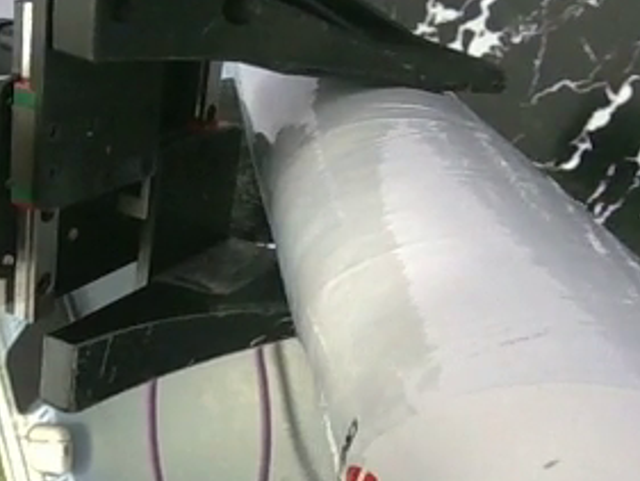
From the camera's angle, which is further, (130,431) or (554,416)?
(130,431)

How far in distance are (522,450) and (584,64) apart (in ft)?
1.38

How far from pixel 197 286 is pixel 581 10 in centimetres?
32.0

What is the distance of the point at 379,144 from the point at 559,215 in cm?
5.0

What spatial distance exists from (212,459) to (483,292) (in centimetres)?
56.5

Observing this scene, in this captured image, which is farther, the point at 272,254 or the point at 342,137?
the point at 272,254

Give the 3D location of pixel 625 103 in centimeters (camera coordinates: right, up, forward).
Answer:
(15.3, 6.8, 46.6)

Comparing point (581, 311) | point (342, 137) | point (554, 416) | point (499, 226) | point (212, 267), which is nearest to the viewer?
point (554, 416)

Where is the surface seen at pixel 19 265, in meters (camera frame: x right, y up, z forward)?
(-0.076, -0.006, 0.221)

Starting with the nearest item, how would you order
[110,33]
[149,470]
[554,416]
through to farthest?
[554,416]
[110,33]
[149,470]

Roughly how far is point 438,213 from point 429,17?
426 millimetres

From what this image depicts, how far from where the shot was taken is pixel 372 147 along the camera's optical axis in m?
0.20

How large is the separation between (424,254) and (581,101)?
365 mm

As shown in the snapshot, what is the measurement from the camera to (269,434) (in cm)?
62.2

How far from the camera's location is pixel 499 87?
24.9cm

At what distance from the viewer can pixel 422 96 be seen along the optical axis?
0.23 m

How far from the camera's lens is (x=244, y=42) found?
216mm

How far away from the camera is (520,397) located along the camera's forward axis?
104mm

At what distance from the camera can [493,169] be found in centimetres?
18.1

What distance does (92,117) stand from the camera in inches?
8.38

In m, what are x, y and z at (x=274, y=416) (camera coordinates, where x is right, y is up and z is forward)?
(-0.032, -0.123, 0.620)

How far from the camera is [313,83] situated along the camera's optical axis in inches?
9.79

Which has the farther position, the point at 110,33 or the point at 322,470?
the point at 322,470
